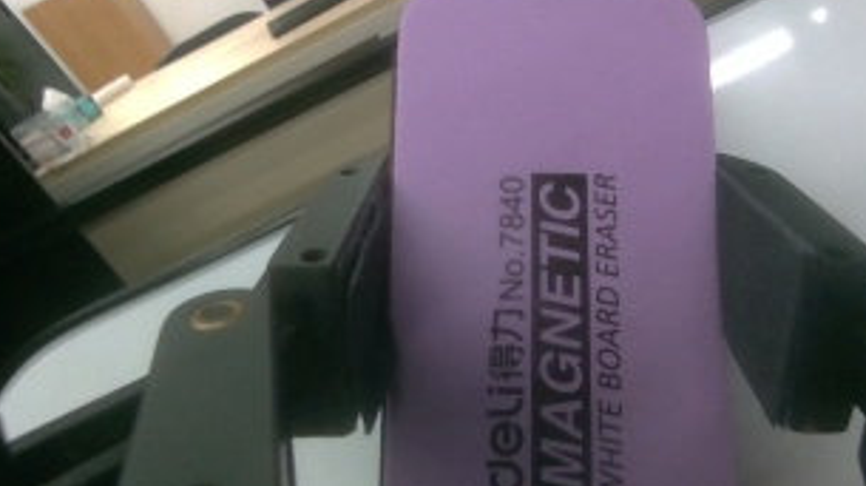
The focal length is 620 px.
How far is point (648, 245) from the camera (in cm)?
8.6
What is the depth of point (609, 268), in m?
0.086
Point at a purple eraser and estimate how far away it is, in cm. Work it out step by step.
Location: (557, 396)
Opposite edges: (393, 243), (714, 243)
Apparent size = 714 − 393 = 321 px
True size ≈ 4.5 cm
Distance = focal length × true size ÷ apparent size = 620 × 4.5 ÷ 321 = 8.7 cm
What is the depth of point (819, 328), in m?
0.067
